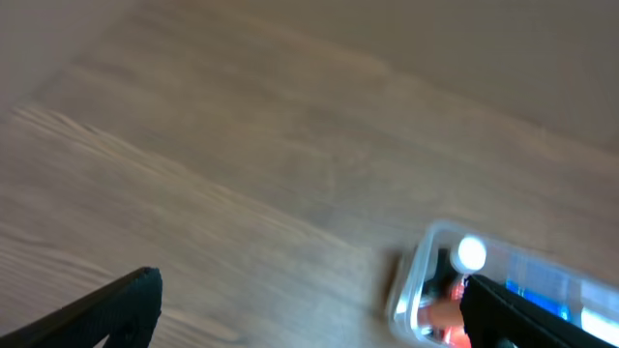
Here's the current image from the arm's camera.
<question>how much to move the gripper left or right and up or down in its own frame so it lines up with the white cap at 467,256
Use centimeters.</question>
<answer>16.2 right, then 14.6 down</answer>
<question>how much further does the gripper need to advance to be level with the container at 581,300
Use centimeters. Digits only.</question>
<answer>19.8</answer>
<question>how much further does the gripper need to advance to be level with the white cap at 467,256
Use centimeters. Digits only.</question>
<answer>18.3</answer>
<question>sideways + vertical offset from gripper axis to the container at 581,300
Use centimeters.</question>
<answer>32.3 right, then 22.5 down</answer>
